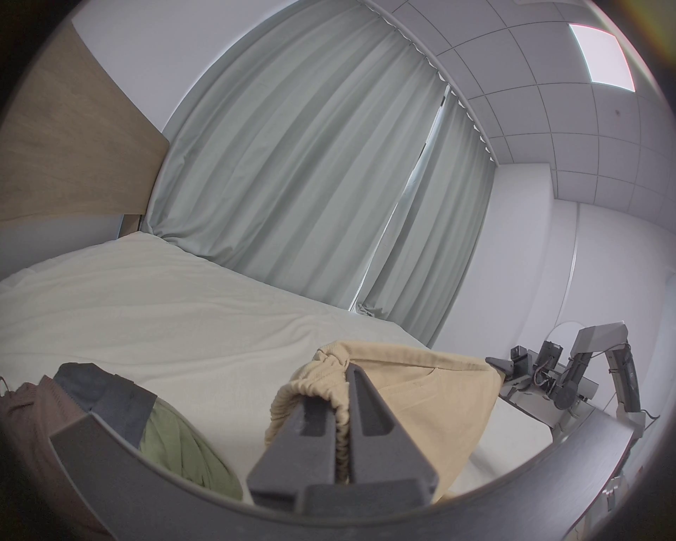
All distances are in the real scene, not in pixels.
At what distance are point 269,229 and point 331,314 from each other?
0.602m

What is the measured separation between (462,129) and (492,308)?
201.0 cm

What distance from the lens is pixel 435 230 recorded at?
61.37 inches

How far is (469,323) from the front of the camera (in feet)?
5.814

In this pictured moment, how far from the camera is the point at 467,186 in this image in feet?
5.294

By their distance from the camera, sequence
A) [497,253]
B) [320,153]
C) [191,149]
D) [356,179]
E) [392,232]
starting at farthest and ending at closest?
[497,253] → [392,232] → [356,179] → [320,153] → [191,149]

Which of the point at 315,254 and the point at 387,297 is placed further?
the point at 387,297

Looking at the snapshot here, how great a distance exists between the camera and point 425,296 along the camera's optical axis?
168.6cm

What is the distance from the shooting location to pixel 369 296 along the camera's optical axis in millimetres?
1453

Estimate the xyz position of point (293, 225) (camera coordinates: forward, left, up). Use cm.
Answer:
(103.8, 26.1, 26.8)

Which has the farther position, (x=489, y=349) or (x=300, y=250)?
(x=489, y=349)

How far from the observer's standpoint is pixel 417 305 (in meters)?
1.706

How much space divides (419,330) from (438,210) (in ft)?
4.006

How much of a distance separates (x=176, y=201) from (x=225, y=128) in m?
0.459

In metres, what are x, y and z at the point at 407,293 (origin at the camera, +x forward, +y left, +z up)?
(1.639, -0.657, -0.215)

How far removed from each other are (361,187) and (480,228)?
1784 millimetres

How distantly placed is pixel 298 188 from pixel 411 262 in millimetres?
1080

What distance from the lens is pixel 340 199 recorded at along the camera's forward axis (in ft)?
3.611

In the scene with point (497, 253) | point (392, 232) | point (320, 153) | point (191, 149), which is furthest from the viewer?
point (497, 253)

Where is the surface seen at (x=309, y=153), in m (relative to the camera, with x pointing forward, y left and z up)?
(0.980, 0.169, 0.712)

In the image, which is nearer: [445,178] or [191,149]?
[191,149]

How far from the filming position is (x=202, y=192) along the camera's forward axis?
0.772m

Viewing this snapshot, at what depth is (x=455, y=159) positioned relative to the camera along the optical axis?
143.7 centimetres
